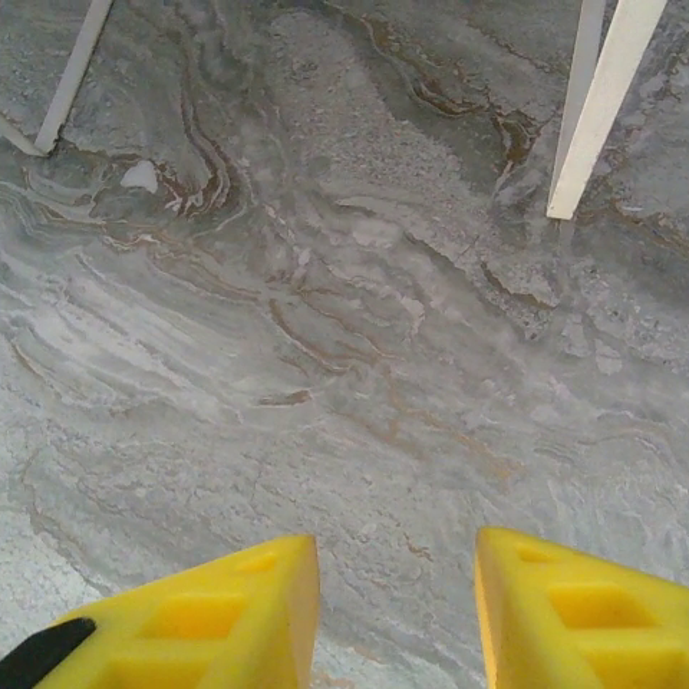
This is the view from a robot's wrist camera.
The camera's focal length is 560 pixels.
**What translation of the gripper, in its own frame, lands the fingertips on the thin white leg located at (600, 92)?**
68 mm to the right, then 69 mm up, then 129 mm forward

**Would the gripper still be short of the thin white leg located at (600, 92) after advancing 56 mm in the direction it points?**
yes

